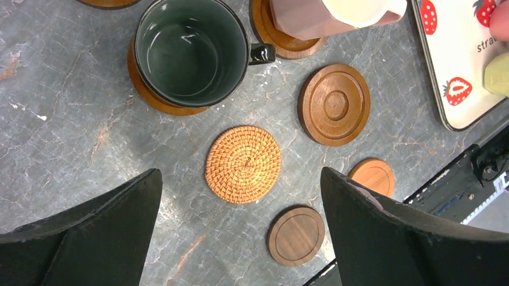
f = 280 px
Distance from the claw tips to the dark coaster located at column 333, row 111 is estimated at 26 cm.
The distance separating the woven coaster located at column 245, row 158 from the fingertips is 19 cm.
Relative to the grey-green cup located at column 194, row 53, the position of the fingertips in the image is lower.
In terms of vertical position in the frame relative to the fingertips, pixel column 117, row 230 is further down.
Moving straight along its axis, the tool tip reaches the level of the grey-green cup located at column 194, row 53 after 18 cm.
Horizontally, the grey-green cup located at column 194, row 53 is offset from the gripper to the left.
